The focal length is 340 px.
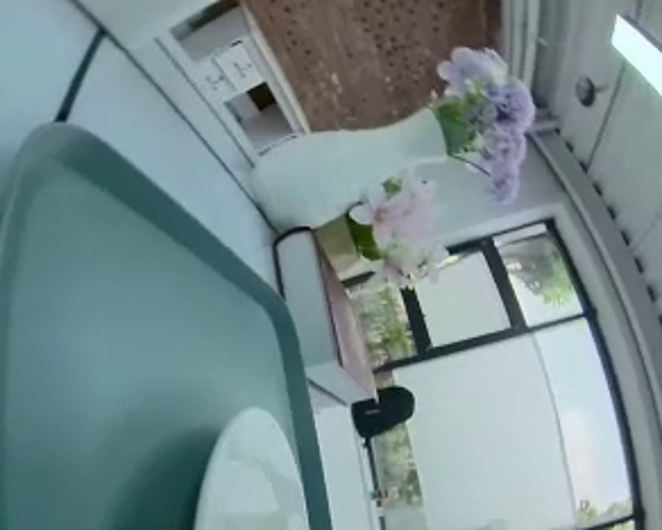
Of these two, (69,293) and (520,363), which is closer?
(69,293)

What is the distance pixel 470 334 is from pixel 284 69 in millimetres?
2627

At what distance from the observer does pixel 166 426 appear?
118 mm

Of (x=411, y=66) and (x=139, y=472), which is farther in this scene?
(x=411, y=66)

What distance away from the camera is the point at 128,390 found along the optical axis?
4.18 inches

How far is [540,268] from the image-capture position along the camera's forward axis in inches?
120.34

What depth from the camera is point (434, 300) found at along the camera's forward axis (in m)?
3.200

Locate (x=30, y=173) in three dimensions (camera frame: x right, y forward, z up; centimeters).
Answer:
(-10.1, 9.5, 4.0)

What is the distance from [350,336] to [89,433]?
1.052 ft

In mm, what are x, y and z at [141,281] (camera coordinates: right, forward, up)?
(-84, 139, -4)

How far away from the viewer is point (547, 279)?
299.2 cm

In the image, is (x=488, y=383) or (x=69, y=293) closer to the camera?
(x=69, y=293)

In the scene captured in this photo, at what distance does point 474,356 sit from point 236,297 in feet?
9.871

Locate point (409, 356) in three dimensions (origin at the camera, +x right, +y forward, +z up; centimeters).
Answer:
(71.1, 299.6, -78.3)

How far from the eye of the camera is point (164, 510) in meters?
0.096

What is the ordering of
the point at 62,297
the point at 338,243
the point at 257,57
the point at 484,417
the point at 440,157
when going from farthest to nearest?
1. the point at 484,417
2. the point at 257,57
3. the point at 338,243
4. the point at 440,157
5. the point at 62,297

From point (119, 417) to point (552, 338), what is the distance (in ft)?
10.957

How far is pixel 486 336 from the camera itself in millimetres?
2897

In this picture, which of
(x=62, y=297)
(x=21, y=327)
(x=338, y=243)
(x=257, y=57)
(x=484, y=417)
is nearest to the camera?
(x=21, y=327)

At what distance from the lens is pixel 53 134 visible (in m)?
0.101

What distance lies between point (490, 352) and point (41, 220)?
318.8cm

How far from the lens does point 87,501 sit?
6.8 cm

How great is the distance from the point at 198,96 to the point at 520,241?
11.352ft
